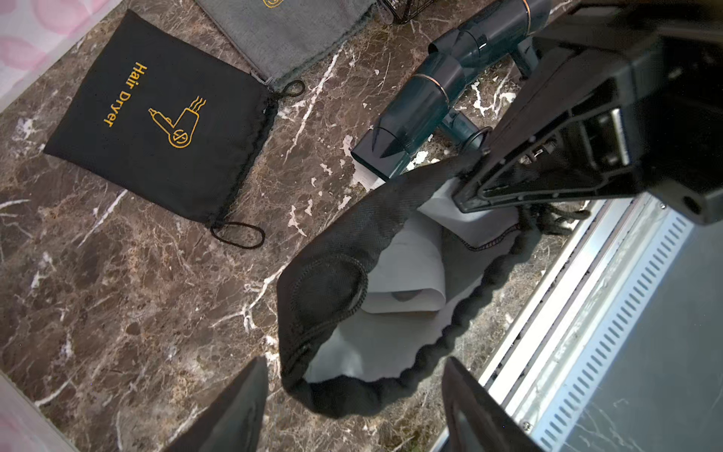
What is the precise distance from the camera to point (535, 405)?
0.327 metres

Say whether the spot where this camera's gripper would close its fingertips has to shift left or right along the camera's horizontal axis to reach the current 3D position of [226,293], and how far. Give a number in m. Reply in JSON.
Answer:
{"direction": "left", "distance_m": 0.163}

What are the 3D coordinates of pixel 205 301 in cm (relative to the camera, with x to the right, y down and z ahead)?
(-18.9, 9.2, 32.5)

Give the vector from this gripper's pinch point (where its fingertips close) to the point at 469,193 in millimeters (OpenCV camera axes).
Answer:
(64, -67, 44)

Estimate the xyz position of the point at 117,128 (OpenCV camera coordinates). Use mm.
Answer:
(-308, -119, 331)

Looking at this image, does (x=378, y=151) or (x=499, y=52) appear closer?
(x=378, y=151)

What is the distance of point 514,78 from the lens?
381 mm

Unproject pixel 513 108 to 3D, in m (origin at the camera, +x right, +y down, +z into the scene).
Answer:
(0.082, -0.056, 0.129)

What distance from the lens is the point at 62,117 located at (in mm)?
345

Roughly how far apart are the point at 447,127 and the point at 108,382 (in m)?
0.519

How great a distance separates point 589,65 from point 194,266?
1.290ft

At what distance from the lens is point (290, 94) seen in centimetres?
35.3

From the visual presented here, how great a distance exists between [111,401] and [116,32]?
1.474 ft

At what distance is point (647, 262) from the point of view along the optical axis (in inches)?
14.05

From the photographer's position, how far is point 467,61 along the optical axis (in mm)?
328

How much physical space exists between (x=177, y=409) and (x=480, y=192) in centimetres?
40.2

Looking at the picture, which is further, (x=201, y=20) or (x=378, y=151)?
(x=201, y=20)

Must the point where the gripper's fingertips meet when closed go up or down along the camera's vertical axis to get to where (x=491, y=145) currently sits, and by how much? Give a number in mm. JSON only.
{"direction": "up", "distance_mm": 89}

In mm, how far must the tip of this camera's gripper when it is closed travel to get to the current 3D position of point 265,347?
270

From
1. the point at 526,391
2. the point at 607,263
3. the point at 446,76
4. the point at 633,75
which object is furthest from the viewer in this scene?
the point at 607,263

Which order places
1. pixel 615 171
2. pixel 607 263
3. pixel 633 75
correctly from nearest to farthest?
1. pixel 633 75
2. pixel 615 171
3. pixel 607 263

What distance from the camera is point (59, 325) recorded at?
12.35 inches

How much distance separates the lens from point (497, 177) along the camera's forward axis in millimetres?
133

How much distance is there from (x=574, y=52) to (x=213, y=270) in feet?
1.233

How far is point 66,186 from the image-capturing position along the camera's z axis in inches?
13.14

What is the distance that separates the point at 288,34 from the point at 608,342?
594 millimetres

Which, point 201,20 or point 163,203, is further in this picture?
point 201,20
